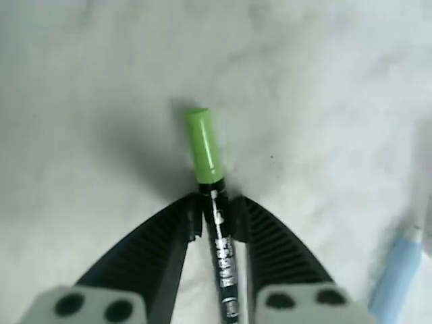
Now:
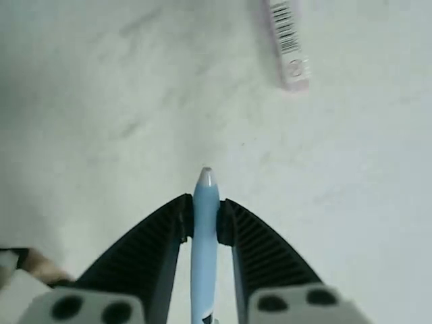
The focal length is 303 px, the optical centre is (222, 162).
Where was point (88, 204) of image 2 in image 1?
out of view
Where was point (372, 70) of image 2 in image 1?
out of view
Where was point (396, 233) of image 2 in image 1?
out of view
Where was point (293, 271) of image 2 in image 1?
on the gripper
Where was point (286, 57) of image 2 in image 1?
out of view
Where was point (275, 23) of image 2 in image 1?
out of view
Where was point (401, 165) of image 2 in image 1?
out of view
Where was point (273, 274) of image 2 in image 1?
on the gripper
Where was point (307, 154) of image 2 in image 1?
out of view
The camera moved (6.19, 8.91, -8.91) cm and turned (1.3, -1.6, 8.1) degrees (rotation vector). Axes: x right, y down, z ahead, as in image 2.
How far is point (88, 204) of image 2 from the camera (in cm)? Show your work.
In image 1: out of view, so can't triangulate
Depth by eye ~ 23.6 cm
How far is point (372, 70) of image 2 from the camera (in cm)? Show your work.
In image 1: out of view, so can't triangulate
Depth by eye ~ 20.4 cm
